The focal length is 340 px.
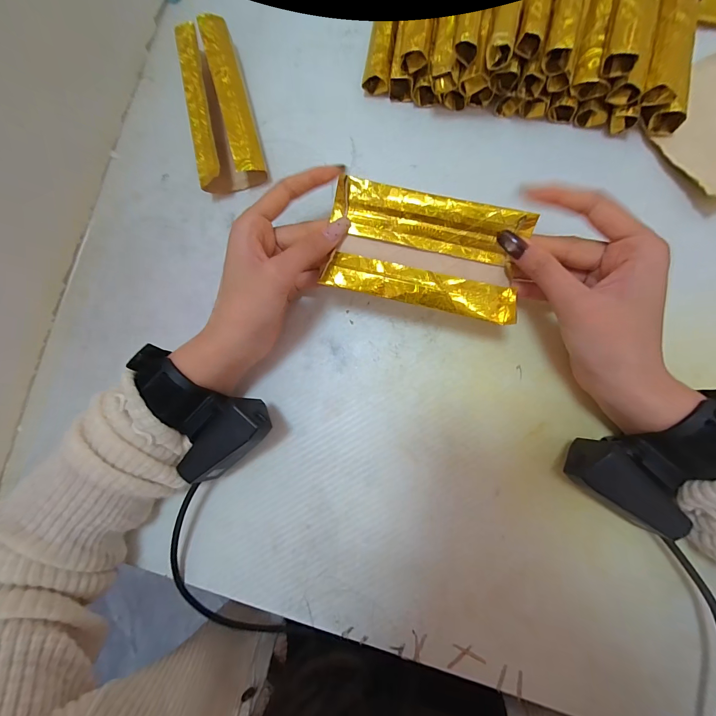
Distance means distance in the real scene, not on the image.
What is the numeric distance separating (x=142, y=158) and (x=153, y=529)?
332 mm

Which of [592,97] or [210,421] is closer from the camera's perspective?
[210,421]

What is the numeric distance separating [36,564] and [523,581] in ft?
1.06

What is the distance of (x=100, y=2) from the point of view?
28.0cm

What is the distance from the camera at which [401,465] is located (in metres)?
0.26

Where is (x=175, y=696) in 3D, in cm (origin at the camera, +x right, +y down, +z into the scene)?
(-11.4, 21.2, 21.1)

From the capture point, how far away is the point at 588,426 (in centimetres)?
24.5

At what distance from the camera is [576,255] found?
0.702ft

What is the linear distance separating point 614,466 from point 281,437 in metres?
0.23

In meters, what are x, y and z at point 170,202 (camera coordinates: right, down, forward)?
(-0.171, -0.142, 0.304)

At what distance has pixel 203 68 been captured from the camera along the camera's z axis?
0.28m

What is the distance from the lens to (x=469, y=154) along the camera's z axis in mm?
285

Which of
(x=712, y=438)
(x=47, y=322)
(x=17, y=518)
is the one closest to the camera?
(x=712, y=438)

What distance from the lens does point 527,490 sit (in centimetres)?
24.9

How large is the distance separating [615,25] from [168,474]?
436 millimetres

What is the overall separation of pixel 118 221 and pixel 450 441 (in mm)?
345

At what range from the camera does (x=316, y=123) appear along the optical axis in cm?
30.8

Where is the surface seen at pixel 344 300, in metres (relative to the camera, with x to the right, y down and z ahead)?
(-0.011, -0.048, 0.279)

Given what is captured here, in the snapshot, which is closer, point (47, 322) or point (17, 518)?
point (17, 518)

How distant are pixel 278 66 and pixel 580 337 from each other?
1.159 feet

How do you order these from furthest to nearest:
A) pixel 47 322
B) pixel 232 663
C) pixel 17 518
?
pixel 47 322 → pixel 232 663 → pixel 17 518

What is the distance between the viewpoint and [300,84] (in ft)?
1.02
